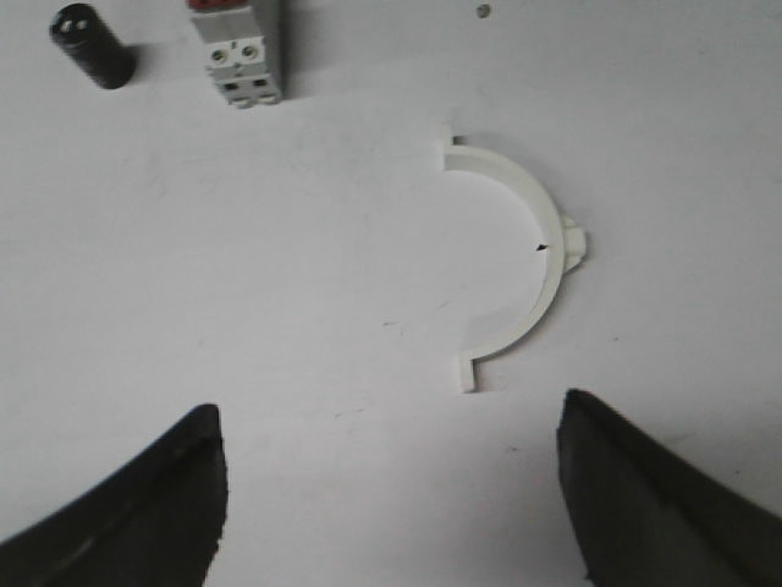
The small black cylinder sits 34.5 centimetres from the gripper's fingertips.
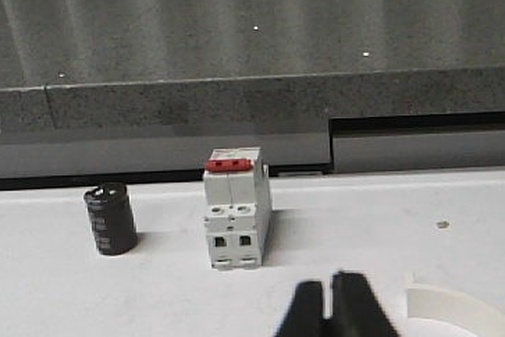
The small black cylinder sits 40.2 centimetres from the gripper's fingertips.
